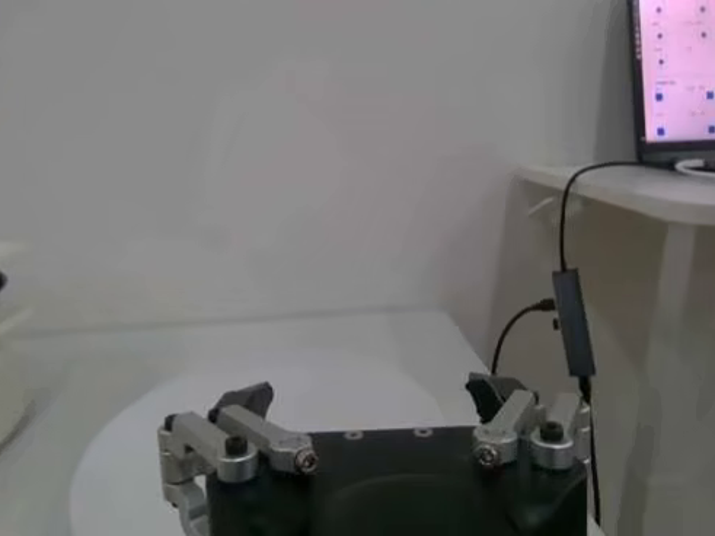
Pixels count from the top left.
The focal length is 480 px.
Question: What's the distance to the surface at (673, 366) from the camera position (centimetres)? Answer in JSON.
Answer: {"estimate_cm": 59.3}

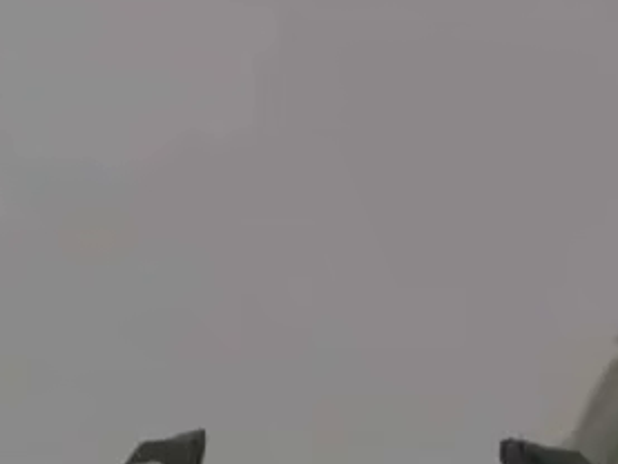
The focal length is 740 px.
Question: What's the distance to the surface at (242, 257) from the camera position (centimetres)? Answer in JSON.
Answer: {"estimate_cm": 50.7}

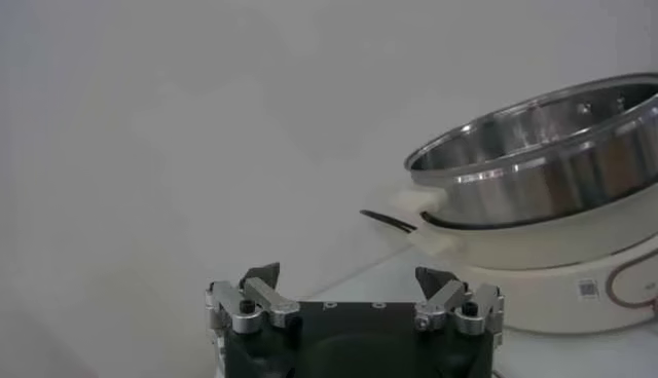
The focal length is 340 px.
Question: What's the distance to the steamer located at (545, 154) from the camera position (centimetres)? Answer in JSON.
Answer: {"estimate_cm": 31.0}

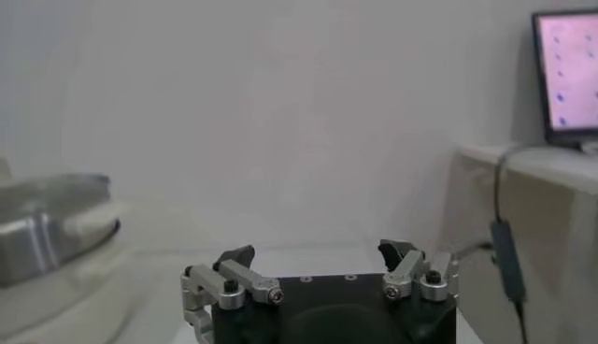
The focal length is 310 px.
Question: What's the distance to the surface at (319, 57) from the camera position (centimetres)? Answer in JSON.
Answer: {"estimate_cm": 59.1}

